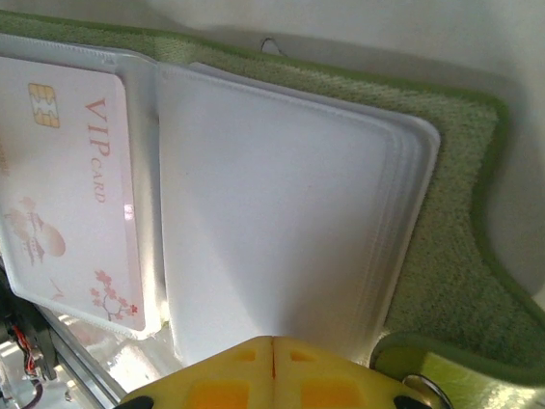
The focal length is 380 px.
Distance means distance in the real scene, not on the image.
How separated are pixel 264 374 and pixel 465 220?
0.045m

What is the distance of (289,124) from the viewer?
0.241ft

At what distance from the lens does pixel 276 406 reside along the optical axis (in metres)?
0.060

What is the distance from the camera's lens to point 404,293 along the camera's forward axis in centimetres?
7.4

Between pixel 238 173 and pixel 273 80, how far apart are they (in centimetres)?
2.1

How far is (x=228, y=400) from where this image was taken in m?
0.070

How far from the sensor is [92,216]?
0.367ft

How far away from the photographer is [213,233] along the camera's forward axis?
0.095 metres

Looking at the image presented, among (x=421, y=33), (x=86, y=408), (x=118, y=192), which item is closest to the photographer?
(x=421, y=33)

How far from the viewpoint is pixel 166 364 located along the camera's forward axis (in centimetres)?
17.1

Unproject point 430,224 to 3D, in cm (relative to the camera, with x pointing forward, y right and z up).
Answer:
(6.7, 2.8, -0.4)

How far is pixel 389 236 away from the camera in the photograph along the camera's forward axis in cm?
7.1

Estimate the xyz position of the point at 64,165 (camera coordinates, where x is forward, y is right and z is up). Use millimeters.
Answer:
(108, -60, 11)

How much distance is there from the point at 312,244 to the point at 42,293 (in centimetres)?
11.5

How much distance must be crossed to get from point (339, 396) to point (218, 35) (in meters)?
0.083

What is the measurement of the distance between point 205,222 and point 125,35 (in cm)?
5.1

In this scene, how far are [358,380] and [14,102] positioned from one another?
0.115 metres

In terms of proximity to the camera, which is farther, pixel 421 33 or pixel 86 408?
pixel 86 408

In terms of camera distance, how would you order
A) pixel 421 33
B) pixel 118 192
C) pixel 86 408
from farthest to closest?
pixel 86 408 > pixel 118 192 > pixel 421 33

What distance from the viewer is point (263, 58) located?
3.05 inches

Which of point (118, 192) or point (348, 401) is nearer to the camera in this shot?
point (348, 401)

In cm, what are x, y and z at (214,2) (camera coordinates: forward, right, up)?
(8.9, -1.4, 4.7)

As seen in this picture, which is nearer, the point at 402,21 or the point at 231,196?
the point at 402,21
